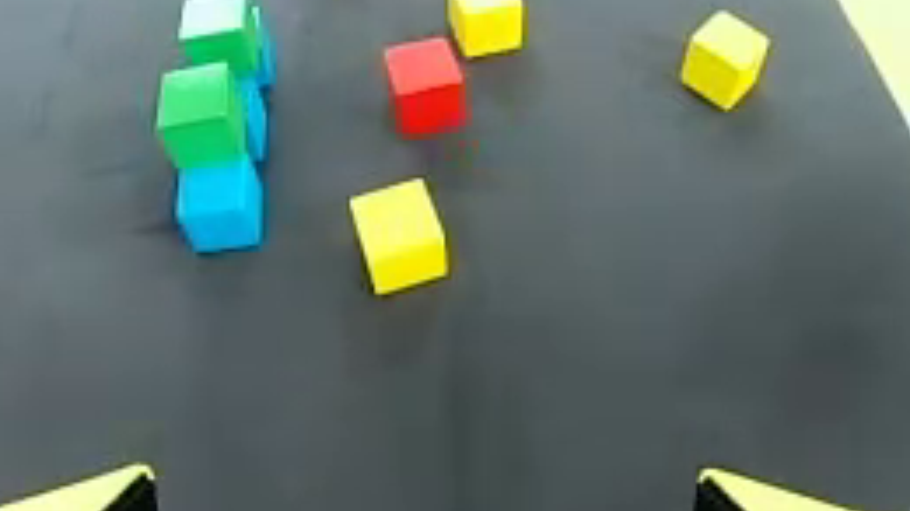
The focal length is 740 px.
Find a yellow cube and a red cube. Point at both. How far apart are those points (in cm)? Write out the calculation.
Yellow cube: pixel (400, 232), depth ≈ 28.5 cm
Red cube: pixel (425, 71), depth ≈ 32.8 cm
Offset in the image plane ≈ 7.2 cm
Depth offset = 32.8 − 28.5 = 4.3 cm
Total distance = √(offset in the image plane² + depth offset²) = √(7.2² + 4.3²) = 8.4 cm
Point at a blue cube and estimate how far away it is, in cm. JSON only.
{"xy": [222, 197], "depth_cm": 29.9}
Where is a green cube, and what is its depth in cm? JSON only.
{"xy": [197, 106], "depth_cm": 28.8}
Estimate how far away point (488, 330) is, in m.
0.291
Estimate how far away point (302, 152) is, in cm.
34.6
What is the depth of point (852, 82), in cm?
35.0
